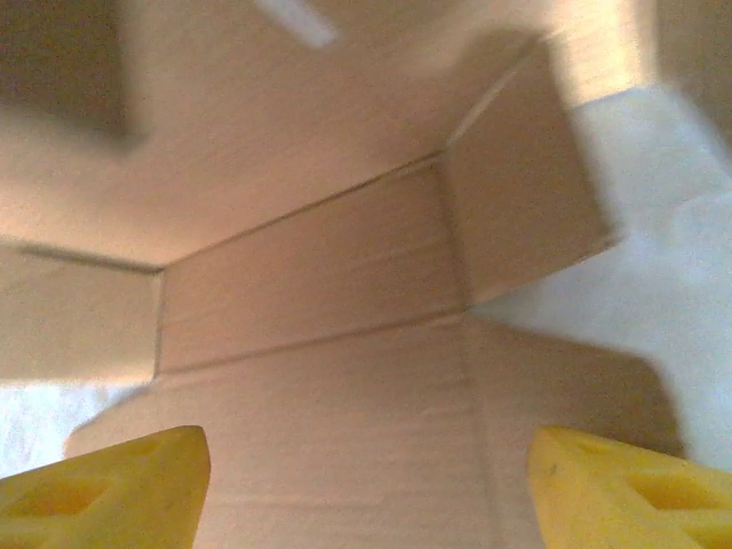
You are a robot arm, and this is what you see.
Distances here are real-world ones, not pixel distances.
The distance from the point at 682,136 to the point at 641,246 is 2.7 centimetres.
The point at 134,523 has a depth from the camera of 6.6 centimetres.
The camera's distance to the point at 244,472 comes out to 16.4 centimetres.
